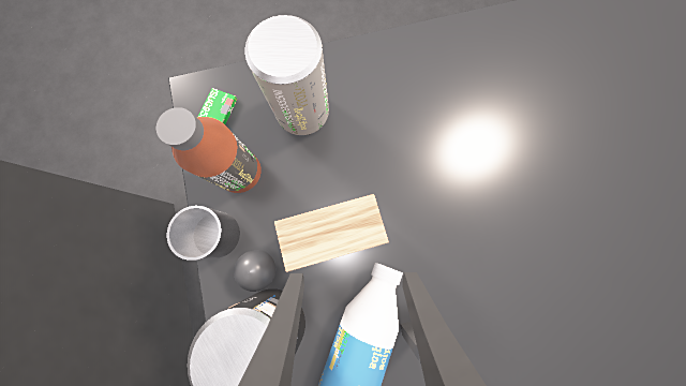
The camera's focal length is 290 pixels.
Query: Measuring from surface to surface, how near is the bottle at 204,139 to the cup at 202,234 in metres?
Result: 0.025
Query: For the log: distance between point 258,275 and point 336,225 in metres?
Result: 0.102
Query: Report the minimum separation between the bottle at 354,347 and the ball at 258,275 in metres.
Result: 0.082
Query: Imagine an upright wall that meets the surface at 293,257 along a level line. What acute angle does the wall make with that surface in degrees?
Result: 90
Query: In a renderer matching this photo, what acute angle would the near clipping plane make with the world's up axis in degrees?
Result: 79
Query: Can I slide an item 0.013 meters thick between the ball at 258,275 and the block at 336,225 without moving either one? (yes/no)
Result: Yes.
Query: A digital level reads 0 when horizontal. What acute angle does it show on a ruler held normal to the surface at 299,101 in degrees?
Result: 0
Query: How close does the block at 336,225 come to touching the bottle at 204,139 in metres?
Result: 0.069
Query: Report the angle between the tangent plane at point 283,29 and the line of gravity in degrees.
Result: 90
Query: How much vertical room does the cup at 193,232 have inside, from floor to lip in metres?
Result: 0.047
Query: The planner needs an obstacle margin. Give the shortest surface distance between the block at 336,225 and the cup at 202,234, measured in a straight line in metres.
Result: 0.061
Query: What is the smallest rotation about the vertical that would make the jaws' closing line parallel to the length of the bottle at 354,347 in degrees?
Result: 69
